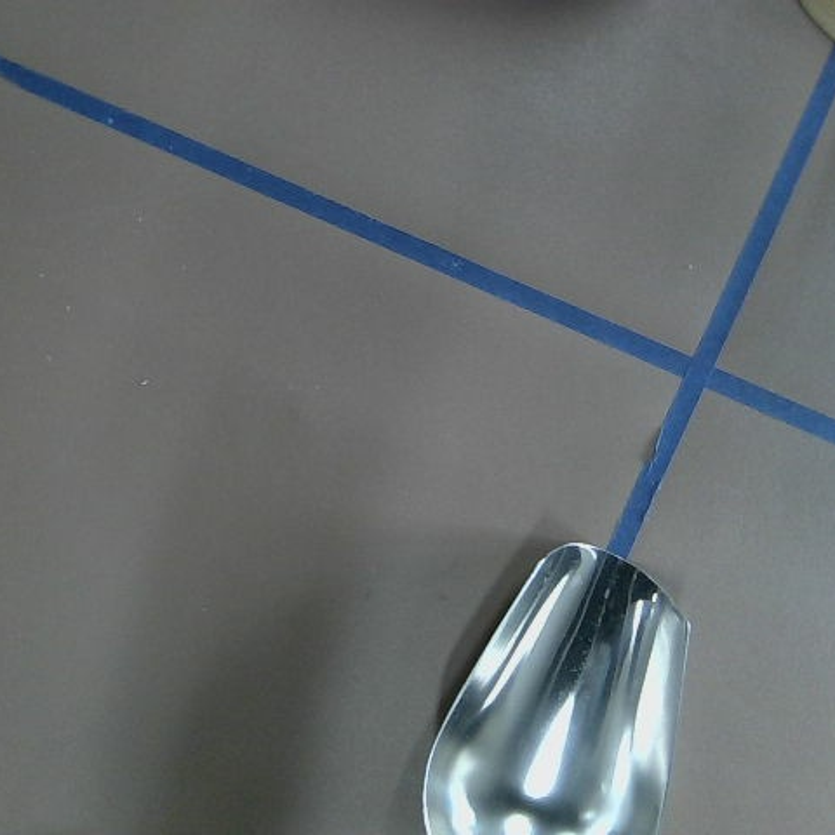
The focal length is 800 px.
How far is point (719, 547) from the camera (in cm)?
35.7
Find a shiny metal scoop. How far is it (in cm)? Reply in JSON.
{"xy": [554, 740], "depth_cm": 33.1}
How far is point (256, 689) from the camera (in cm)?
36.1
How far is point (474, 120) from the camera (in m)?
0.361
